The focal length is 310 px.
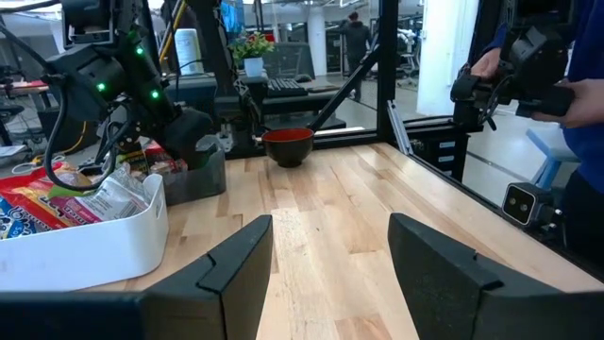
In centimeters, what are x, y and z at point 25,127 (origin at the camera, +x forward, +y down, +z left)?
(457.5, -67.8, 421.7)

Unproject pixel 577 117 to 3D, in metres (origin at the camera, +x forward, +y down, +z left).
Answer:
(0.354, -0.065, -0.319)

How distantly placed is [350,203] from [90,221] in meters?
0.353

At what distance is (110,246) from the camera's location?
334mm

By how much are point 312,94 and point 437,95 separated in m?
3.251

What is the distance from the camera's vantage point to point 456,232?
404 mm

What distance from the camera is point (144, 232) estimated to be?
1.141 feet

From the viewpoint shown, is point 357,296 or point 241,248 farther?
point 357,296

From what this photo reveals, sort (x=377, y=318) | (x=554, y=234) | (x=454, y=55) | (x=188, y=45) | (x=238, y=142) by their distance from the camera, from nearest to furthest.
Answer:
(x=377, y=318), (x=554, y=234), (x=238, y=142), (x=188, y=45), (x=454, y=55)

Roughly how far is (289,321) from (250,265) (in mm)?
244

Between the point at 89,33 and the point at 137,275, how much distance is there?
0.970 ft

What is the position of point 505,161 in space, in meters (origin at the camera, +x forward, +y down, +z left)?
(2.781, -0.100, -1.840)

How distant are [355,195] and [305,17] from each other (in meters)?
3.809

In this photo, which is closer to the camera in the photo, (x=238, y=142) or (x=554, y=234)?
(x=554, y=234)

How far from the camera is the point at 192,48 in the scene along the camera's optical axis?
1415 millimetres

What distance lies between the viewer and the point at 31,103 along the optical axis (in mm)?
4594

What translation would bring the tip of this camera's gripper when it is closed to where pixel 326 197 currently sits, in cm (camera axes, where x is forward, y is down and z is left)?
(41.8, 2.4, -2.7)

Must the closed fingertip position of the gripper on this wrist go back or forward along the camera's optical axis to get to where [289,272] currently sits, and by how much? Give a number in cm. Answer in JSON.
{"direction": "forward", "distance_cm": 24.5}

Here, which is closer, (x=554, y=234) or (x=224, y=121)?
(x=554, y=234)

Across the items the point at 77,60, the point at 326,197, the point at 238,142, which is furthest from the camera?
the point at 238,142

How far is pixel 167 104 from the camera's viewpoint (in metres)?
0.452

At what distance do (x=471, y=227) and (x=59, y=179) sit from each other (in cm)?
52.1

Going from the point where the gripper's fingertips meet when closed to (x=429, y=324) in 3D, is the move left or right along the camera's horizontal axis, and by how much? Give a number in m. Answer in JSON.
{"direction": "right", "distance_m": 0.023}

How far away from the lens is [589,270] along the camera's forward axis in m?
0.324

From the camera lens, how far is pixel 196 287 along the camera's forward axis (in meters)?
0.059

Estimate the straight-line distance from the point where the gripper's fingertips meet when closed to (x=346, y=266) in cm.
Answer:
26.6

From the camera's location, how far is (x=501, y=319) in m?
0.054
